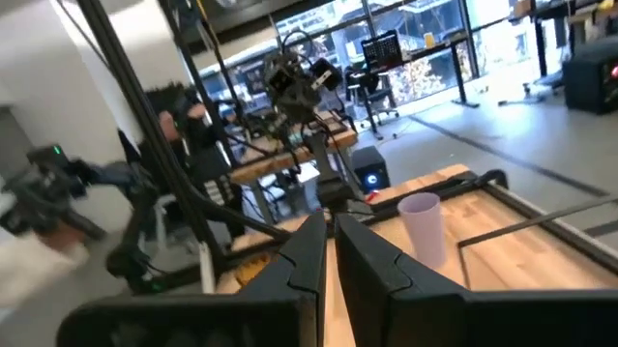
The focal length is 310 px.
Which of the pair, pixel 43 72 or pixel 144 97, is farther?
pixel 43 72

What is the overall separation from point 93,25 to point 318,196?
61.5 cm

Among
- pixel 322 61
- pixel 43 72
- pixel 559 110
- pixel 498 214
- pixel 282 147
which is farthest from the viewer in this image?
pixel 43 72

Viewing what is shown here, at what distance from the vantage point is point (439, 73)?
4.708 meters

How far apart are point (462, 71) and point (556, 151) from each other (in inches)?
99.17

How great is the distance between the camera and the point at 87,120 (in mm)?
3697

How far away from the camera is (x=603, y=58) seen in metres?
2.726

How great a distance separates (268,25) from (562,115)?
3.776m

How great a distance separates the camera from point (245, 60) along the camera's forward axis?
15.537 ft

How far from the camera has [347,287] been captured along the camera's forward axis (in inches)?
3.56

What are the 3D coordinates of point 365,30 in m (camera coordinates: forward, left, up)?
(4.501, -0.802, 2.049)

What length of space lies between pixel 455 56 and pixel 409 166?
236.8 centimetres

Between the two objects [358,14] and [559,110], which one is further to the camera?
[358,14]

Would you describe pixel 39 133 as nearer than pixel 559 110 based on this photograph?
No

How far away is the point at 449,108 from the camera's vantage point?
15.107ft

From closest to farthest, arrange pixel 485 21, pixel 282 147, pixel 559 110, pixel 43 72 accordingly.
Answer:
pixel 282 147
pixel 559 110
pixel 43 72
pixel 485 21

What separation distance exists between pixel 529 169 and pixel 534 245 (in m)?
2.268

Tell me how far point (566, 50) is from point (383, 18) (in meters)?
2.354

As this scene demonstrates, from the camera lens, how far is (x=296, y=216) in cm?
296.0

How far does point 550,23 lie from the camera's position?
3977 mm

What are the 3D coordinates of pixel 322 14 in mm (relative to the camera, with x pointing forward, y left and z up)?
(4431, -190, 2253)

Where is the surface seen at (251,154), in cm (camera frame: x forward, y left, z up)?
(213.3, 38.6, 13.1)

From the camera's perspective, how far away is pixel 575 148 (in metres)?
2.481
